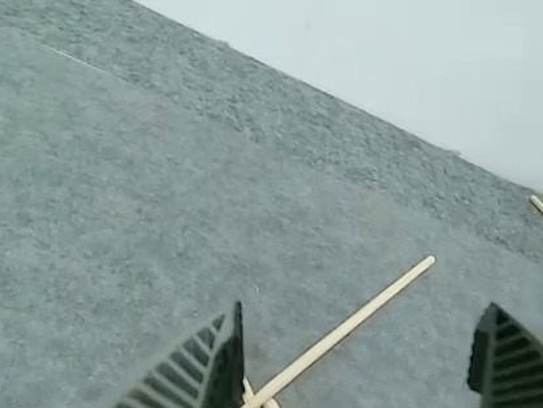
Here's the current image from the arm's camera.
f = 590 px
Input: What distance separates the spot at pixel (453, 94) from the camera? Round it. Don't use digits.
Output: forty-seven centimetres
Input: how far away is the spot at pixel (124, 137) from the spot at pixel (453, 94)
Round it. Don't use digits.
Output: thirty centimetres
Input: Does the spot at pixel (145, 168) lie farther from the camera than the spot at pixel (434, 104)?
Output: no
